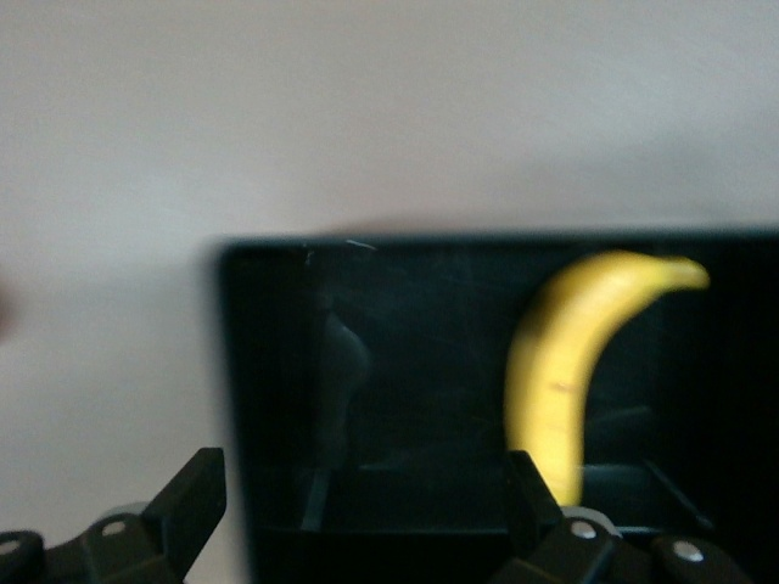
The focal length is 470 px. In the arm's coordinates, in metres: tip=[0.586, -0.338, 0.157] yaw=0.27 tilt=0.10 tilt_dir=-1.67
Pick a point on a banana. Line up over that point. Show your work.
Banana: pixel (601, 291)
Going straight down, the gripper lands at: (386, 347)
Error right in the image ≈ 0.128 m
Error up in the image ≈ 0.042 m
Image right, in the arm's axes = (cos(yaw), sin(yaw)) = (cos(0.27), sin(0.27)) = (0.964, 0.267)
Image up, in the arm's axes = (-sin(yaw), cos(yaw)) = (-0.267, 0.964)
Move = error right × image right + error up × image up = 0.128 × (0.964, 0.267) + 0.042 × (-0.267, 0.964) = (0.112, 0.075) m
Target = tip + move = (0.586, -0.338) + (0.112, 0.075) = (0.698, -0.263) m
Length of the move = √(0.112² + 0.075²) = 0.135 m
Already lined up (within 0.02 m)? 0.135 ≥ 0.02, so no
